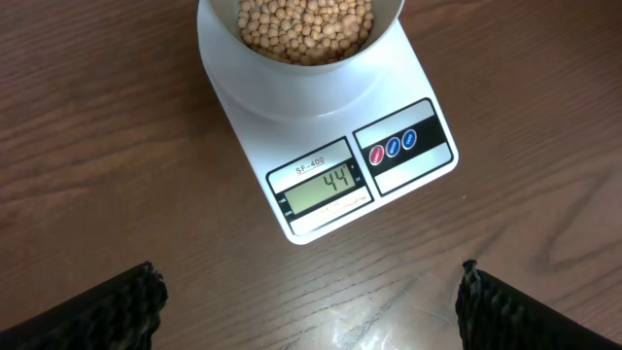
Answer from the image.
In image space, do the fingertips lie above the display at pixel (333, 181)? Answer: No.
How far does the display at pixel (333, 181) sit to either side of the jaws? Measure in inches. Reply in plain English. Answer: The lateral move that lines the hand up with the display at pixel (333, 181) is 0.6 inches right.
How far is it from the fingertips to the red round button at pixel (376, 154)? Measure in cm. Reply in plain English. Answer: The gap from the gripper tips to the red round button at pixel (376, 154) is around 16.4 centimetres.
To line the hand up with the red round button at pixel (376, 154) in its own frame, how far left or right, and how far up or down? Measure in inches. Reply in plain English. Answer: The in-plane displacement from the gripper axis to the red round button at pixel (376, 154) amounts to 1.9 inches right and 0.8 inches down.
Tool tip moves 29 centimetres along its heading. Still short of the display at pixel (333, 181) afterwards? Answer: No
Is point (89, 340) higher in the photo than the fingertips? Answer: No.
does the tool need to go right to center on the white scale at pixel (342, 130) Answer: Yes
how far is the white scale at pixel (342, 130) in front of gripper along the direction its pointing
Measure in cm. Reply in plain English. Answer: Moving straight along its axis, the tool tip reaches the level of the white scale at pixel (342, 130) after 15.9 centimetres.
